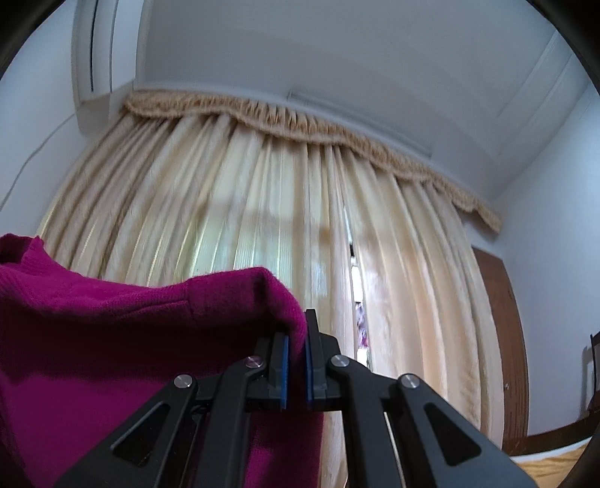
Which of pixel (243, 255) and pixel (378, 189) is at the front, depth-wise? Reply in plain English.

Between pixel (243, 255) and pixel (378, 189), the lens is nearest to pixel (243, 255).

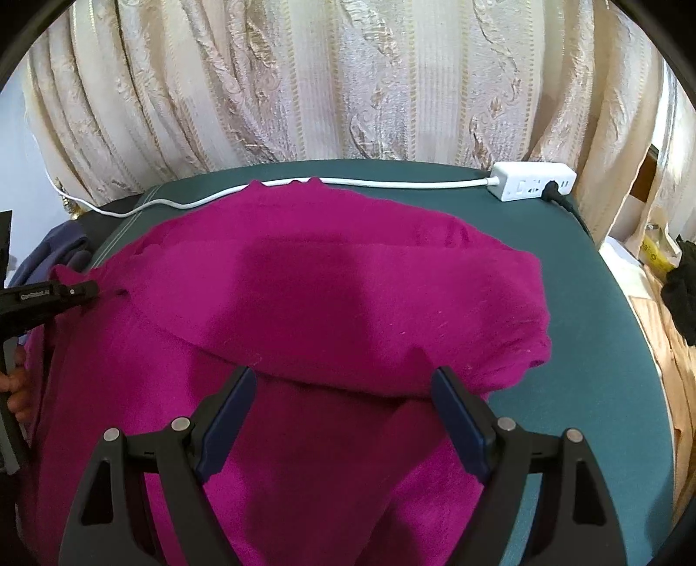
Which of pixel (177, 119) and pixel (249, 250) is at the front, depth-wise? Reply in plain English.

Between pixel (177, 119) and pixel (249, 250), the lens is nearest to pixel (249, 250).

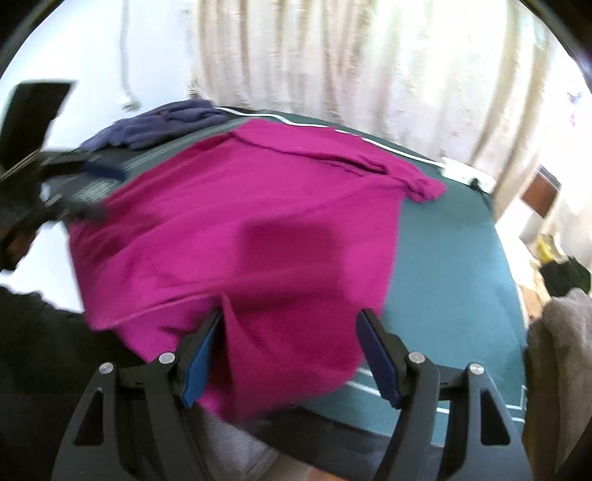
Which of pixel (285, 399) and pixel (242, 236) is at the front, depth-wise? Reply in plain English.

Between pixel (285, 399) and pixel (242, 236), the lens is nearest to pixel (285, 399).

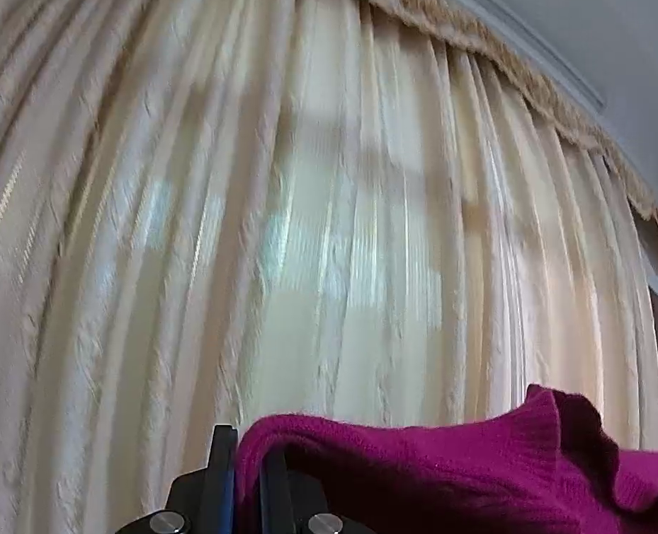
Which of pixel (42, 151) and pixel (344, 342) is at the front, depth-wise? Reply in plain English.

Between pixel (42, 151) and pixel (344, 342), the lens is nearest to pixel (42, 151).

